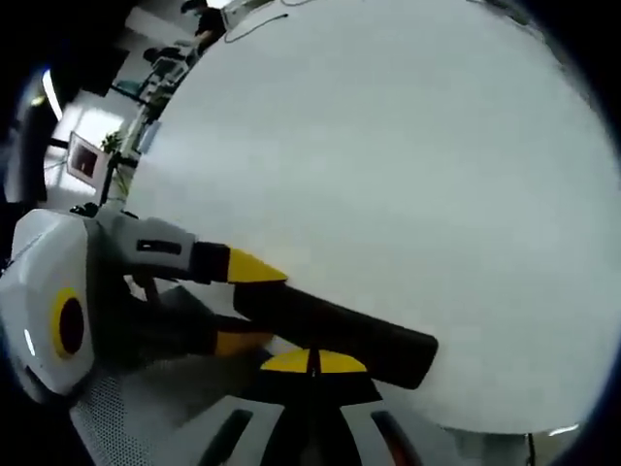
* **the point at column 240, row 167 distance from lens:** 0.195 metres.
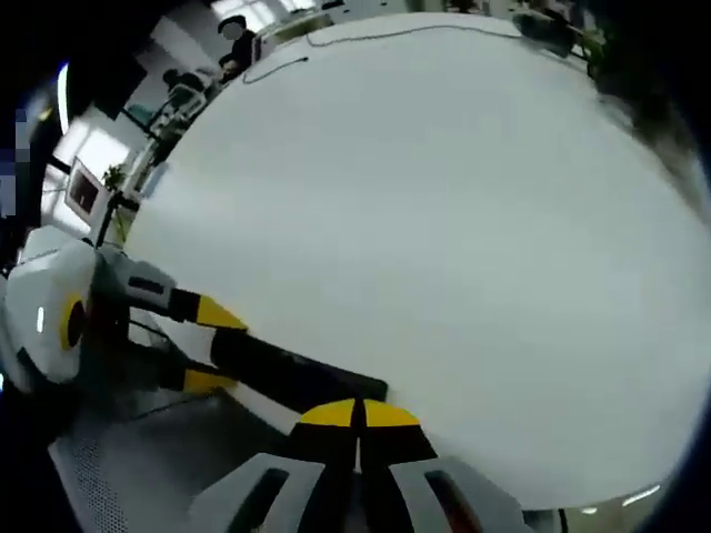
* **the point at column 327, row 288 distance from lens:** 0.163 metres.
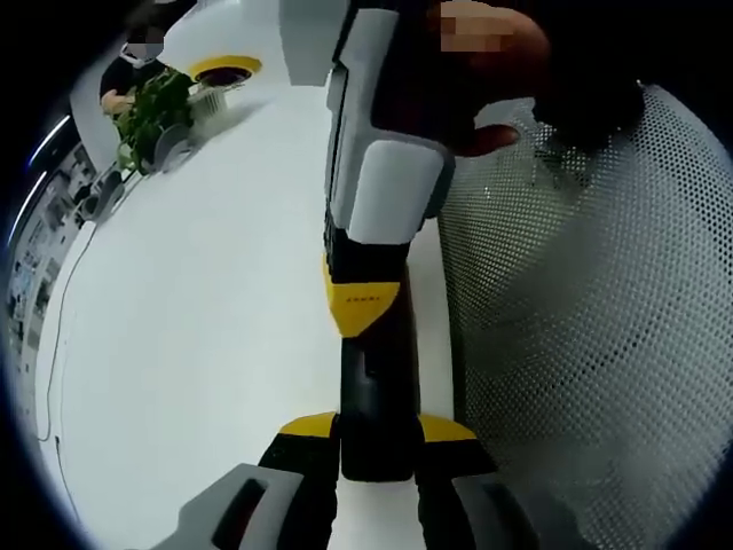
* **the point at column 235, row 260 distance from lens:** 0.178 metres.
